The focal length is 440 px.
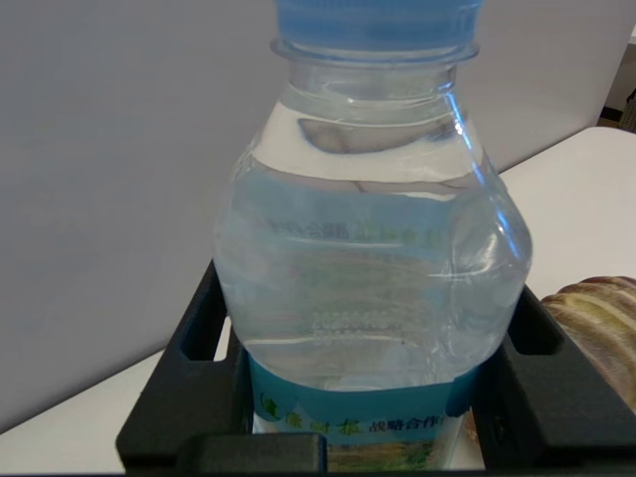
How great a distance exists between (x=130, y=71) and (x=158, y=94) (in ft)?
0.053

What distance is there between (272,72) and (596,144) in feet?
1.519

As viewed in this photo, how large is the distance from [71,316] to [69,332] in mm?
11

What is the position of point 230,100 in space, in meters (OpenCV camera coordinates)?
(-0.045, -0.071, 0.223)

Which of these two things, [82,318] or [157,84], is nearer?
[157,84]

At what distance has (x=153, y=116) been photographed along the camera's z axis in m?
0.202

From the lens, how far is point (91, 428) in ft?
0.762

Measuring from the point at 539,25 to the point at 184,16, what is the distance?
12.28 inches

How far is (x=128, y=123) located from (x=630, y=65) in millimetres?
1965

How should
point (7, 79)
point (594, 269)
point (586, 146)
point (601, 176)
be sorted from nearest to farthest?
1. point (7, 79)
2. point (594, 269)
3. point (601, 176)
4. point (586, 146)

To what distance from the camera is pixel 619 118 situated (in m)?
1.690

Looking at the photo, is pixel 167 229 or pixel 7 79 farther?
pixel 167 229

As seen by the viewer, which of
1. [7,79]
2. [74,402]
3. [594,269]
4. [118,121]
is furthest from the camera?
[594,269]

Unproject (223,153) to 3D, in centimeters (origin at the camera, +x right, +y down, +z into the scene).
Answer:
(-5.1, -4.6, 23.7)

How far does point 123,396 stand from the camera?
24.8 cm

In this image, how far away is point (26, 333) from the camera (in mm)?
216

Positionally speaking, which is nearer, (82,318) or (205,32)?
(205,32)

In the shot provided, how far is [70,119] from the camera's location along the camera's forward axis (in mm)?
181

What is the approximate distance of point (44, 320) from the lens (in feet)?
0.716

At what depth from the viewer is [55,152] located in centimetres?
18.3

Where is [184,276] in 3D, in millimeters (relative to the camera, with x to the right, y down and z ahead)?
(-80, 23, 264)

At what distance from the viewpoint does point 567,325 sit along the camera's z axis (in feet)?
0.750

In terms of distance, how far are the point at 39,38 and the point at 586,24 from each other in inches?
18.14
